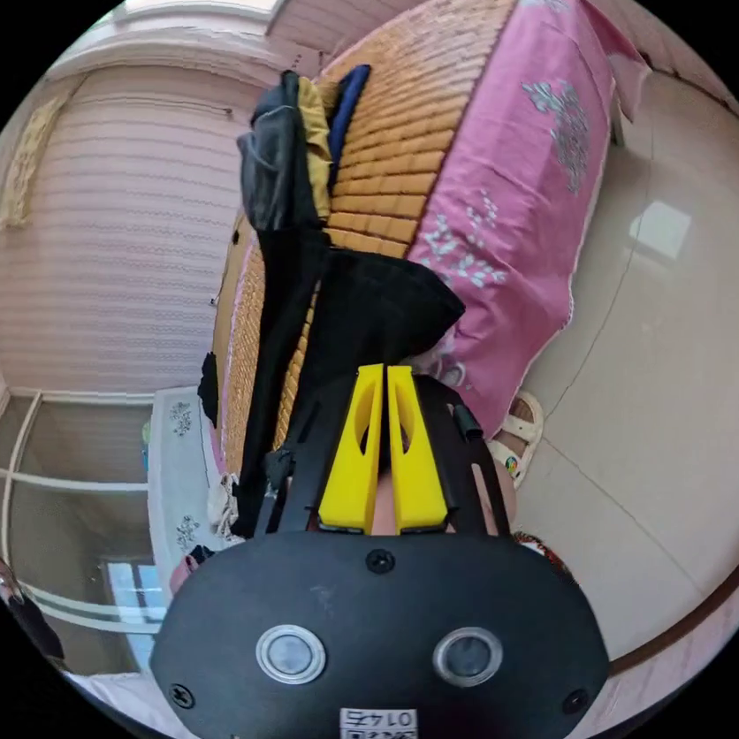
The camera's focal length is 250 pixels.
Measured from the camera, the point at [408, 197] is 20.3 centimetres away.
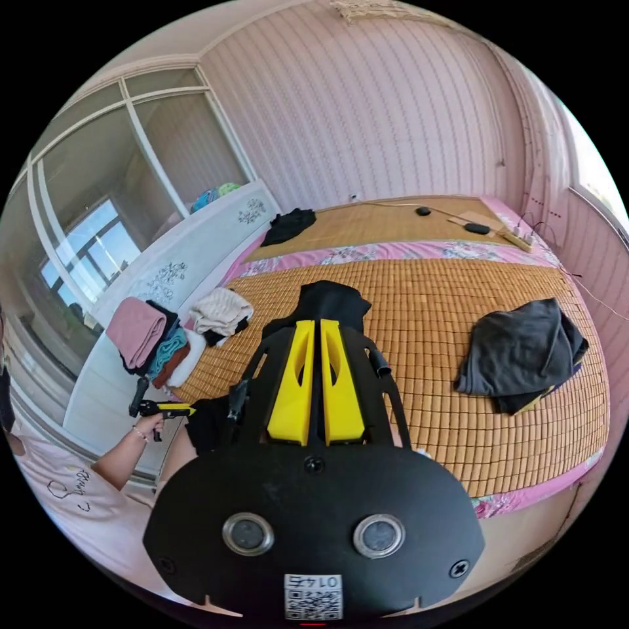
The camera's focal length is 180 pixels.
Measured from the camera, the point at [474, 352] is 37.6 centimetres away.
